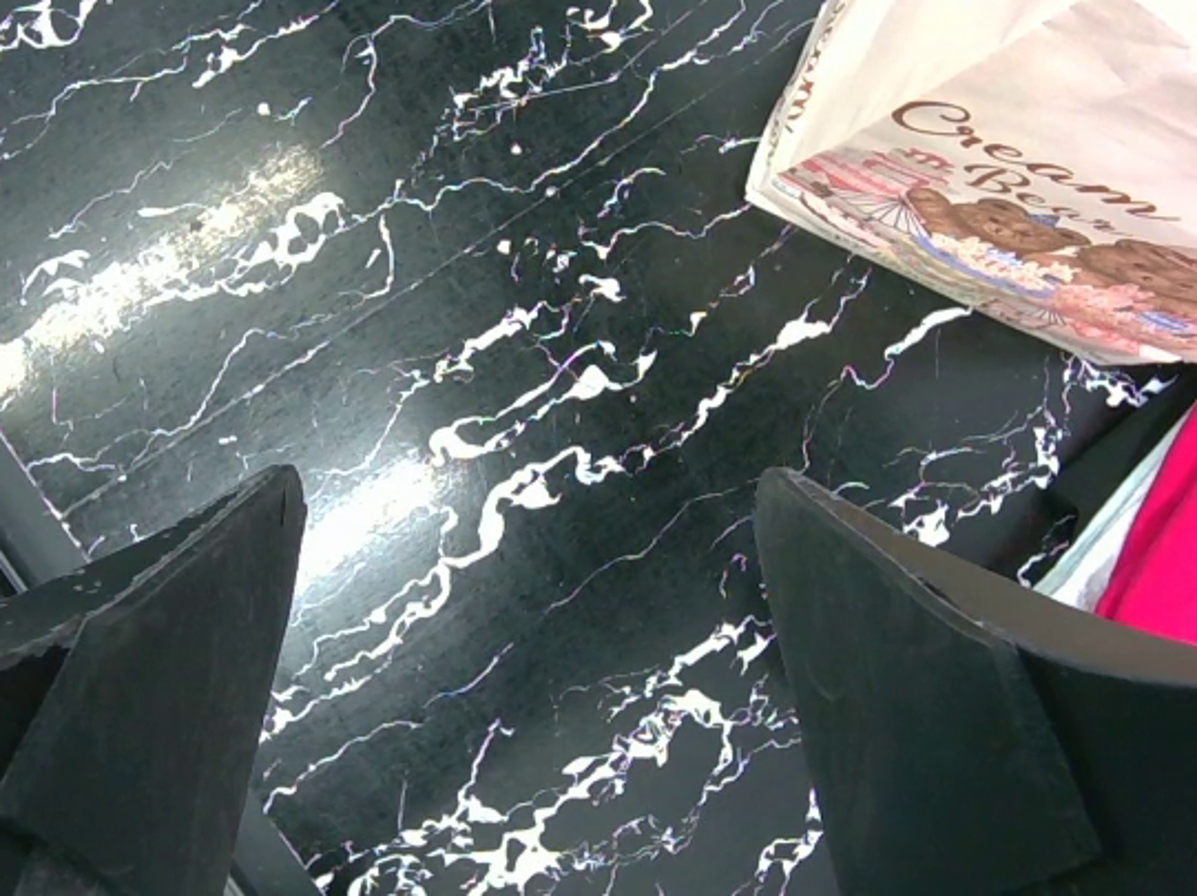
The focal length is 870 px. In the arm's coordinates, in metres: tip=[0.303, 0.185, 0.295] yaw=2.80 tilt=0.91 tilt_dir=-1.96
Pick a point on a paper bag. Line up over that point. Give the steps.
Paper bag: at (1003, 122)
Where the gripper would land: (498, 435)
Error right in the picture ≈ 0.140 m
Error up in the picture ≈ 0.093 m
Picture right, in the arm's axes = (cos(yaw), sin(yaw)) = (cos(2.80), sin(2.80)) = (-0.942, 0.335)
Picture up, in the arm's axes = (-sin(yaw), cos(yaw)) = (-0.335, -0.942)
Move = error right * picture right + error up * picture up = 0.140 * (-0.942, 0.335) + 0.093 * (-0.335, -0.942) = (-0.163, -0.041) m
New position = tip + move = (0.303, 0.185) + (-0.163, -0.041) = (0.140, 0.144) m
Distance to move = sqrt((-0.163)^2 + (-0.041)^2) = 0.168 m
Lined up before moving (within 0.02 m)? 0.168 >= 0.02, so no
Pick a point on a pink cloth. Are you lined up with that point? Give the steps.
Pink cloth: at (1175, 574)
Where the gripper would land: (498, 435)
Error right in the picture ≈ 0.307 m
Error up in the picture ≈ -0.065 m
Picture right, in the arm's axes = (cos(yaw), sin(yaw)) = (cos(2.80), sin(2.80)) = (-0.942, 0.335)
Picture up, in the arm's axes = (-sin(yaw), cos(yaw)) = (-0.335, -0.942)
Move = error right * picture right + error up * picture up = 0.307 * (-0.942, 0.335) + (-0.065) * (-0.335, -0.942) = (-0.267, 0.164) m
New position = tip + move = (0.303, 0.185) + (-0.267, 0.164) = (0.036, 0.349) m
Distance to move = sqrt((-0.267)^2 + 0.164^2) = 0.313 m
Lined up (within 0.02 m)? 0.313 >= 0.02, so no
